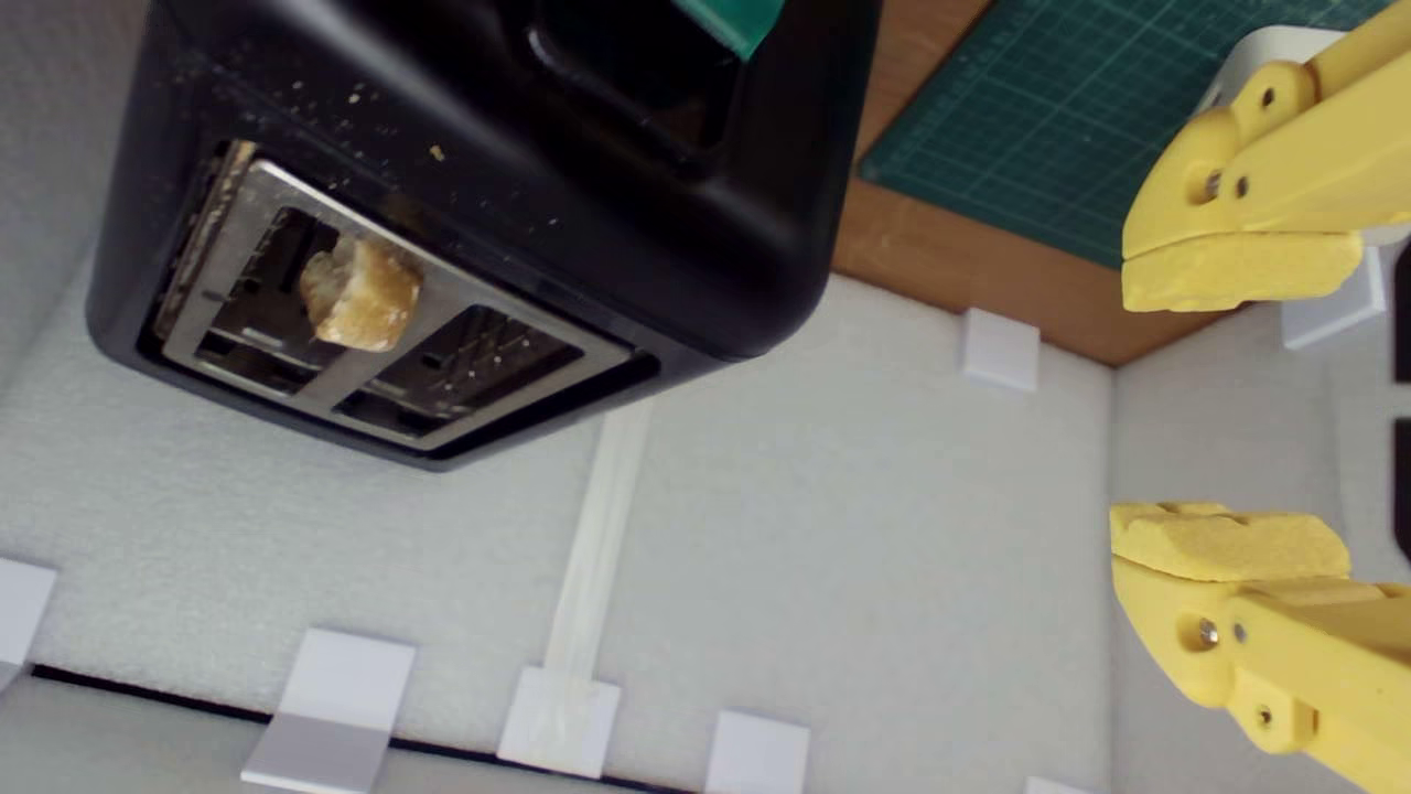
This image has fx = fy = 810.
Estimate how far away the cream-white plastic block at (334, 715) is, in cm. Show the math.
True size ≈ 7.2 cm
Edges: (281, 699), (391, 733)
Size in the image = √((391 - 281)² + (733 - 699)²) = 115 px
Depth = focal length × true size / size in the image = 810 × 7.2 / 115 = 50.7 cm
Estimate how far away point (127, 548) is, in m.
0.533
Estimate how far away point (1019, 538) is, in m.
0.726
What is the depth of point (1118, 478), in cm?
75.9
